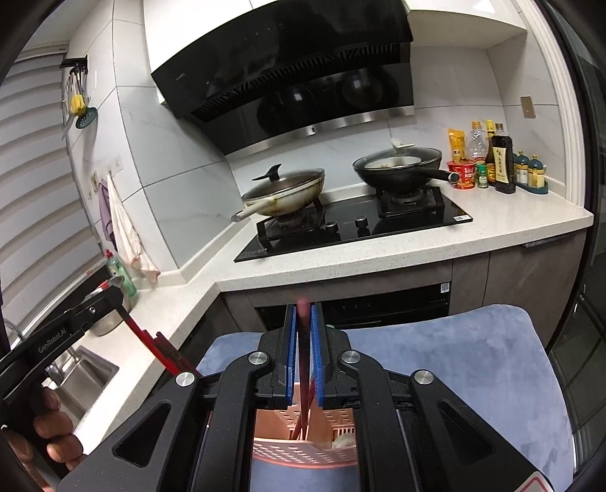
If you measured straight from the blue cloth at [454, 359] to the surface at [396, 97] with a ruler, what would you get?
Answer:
about 90.7 cm
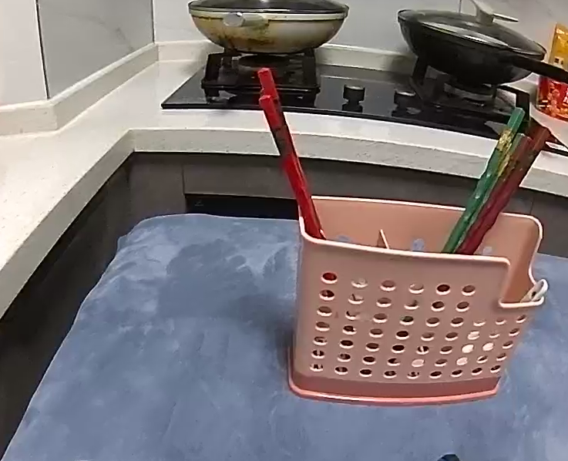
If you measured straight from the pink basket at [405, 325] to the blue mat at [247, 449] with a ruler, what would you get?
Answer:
about 14.4 cm
